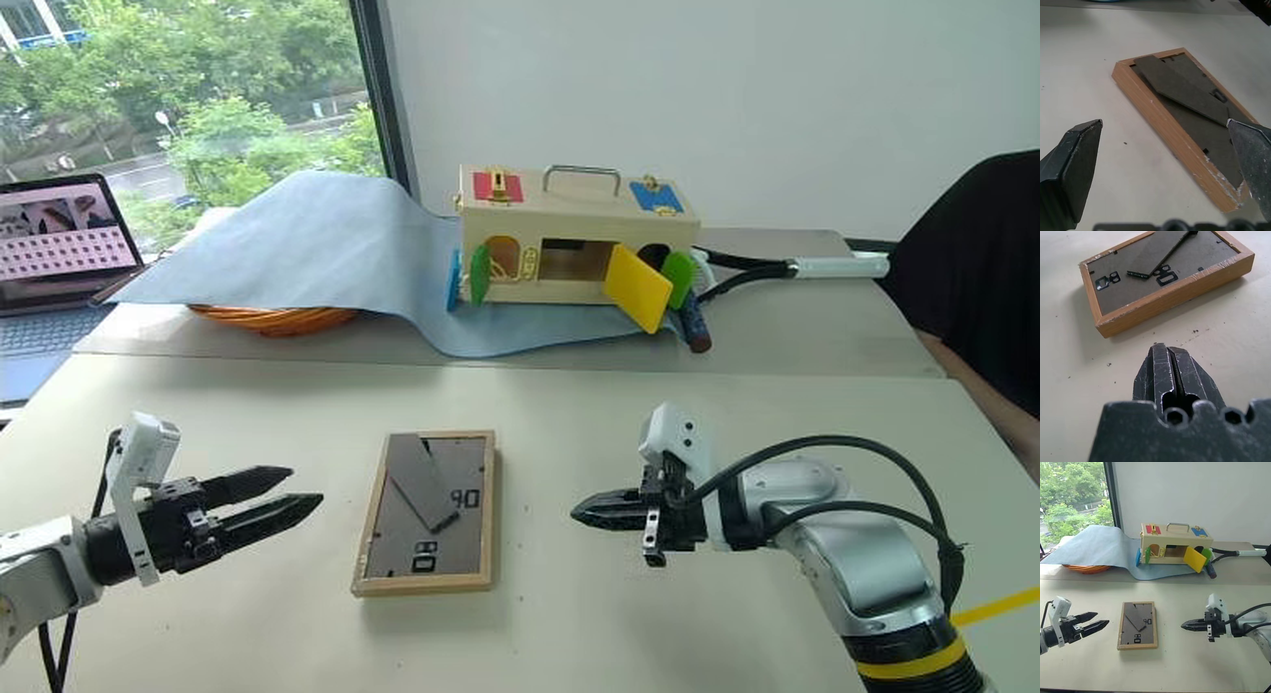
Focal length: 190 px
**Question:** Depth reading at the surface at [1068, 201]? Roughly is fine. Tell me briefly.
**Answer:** It's 6 cm away.

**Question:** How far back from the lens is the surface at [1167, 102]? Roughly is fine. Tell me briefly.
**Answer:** Close to 19 cm.

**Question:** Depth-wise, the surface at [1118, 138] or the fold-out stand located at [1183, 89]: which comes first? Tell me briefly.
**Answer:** Pretty sure it's the surface at [1118, 138].

